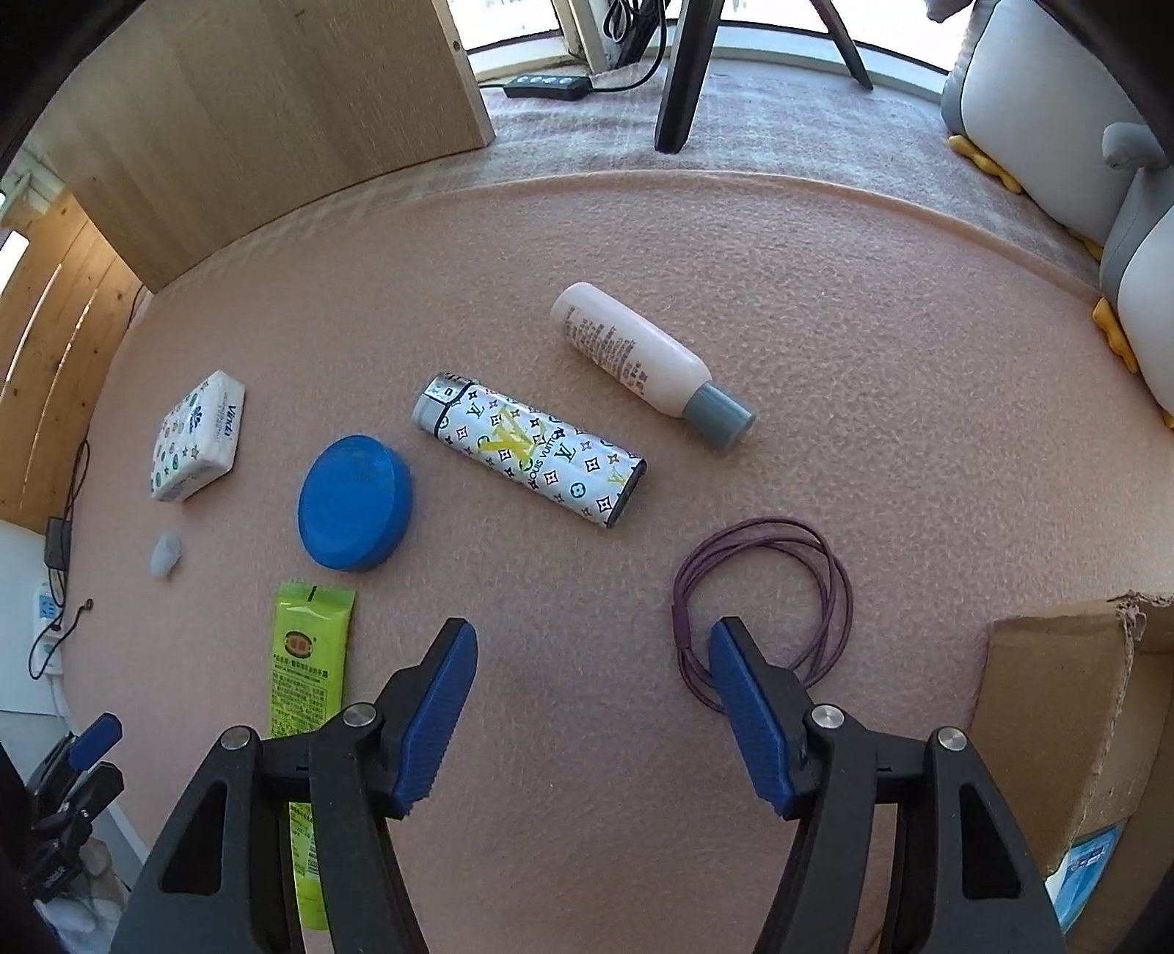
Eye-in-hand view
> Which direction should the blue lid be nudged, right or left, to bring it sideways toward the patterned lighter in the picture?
Right.
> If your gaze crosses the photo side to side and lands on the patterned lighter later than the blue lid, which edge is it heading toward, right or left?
Right.
